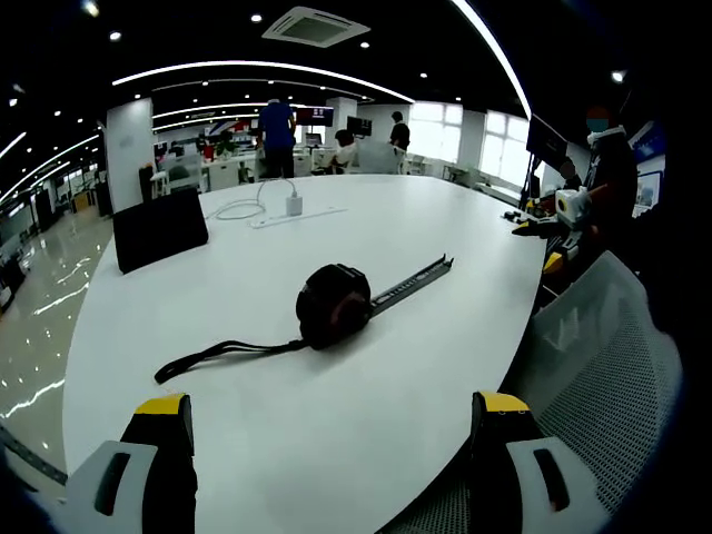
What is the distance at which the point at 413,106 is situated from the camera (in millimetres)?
5010

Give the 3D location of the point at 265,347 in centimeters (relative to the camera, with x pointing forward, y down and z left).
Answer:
(24.5, 7.2, 8.4)

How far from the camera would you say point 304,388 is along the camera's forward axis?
21.6 centimetres

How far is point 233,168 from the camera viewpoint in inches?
110.65

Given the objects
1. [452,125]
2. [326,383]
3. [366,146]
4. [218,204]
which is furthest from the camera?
[452,125]

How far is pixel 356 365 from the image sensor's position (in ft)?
0.805

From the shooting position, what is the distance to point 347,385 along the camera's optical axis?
0.731 feet

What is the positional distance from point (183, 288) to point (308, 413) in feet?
0.950

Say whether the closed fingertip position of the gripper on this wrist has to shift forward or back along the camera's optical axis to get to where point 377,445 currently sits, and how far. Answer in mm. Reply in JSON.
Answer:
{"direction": "forward", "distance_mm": 55}

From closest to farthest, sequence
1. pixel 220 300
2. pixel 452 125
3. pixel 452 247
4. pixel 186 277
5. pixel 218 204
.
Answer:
pixel 220 300 < pixel 186 277 < pixel 452 247 < pixel 218 204 < pixel 452 125

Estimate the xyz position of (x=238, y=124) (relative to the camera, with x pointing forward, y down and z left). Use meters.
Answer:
(4.921, -4.290, 2.784)

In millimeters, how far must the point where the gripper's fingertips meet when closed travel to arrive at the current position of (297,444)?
104

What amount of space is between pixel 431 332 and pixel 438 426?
0.133 metres

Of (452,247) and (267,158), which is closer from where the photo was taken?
(452,247)

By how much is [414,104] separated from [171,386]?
728.9cm

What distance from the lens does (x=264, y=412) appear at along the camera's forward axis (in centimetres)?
18.9

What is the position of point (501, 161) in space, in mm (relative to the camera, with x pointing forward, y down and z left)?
(3859, -2674, -3537)

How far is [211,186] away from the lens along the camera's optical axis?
8.955 feet

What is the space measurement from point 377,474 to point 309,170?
392.6 centimetres

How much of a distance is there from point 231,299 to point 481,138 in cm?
600.3

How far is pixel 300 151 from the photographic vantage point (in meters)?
3.409

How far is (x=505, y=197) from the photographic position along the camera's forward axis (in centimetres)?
240.5

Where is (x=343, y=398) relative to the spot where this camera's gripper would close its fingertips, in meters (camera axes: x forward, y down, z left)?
(0.095, 0.054, 0.002)

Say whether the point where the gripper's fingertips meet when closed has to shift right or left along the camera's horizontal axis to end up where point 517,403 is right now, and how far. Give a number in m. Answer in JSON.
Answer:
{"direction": "right", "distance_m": 0.075}

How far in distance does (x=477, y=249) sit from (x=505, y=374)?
40.5 cm

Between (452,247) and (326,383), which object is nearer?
(326,383)

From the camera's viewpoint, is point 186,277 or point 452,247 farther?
point 452,247
